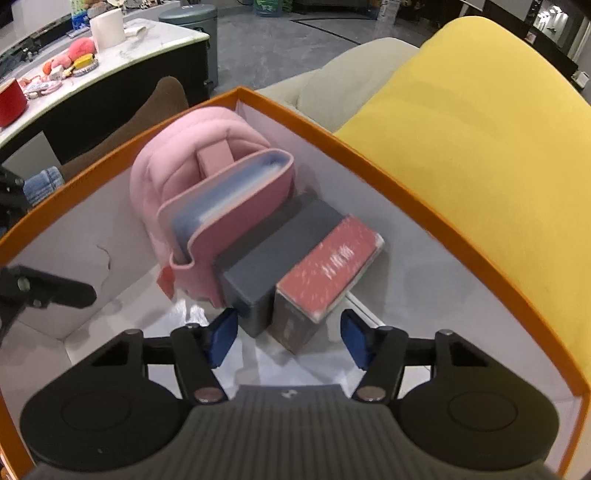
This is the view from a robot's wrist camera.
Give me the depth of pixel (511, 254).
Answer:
173 mm
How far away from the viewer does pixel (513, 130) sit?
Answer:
172 mm
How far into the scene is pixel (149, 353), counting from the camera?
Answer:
80 mm
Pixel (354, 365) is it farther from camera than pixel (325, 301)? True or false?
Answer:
true
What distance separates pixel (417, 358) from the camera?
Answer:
82 mm
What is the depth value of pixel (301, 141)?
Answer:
139 mm
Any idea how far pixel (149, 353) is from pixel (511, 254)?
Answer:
248 mm
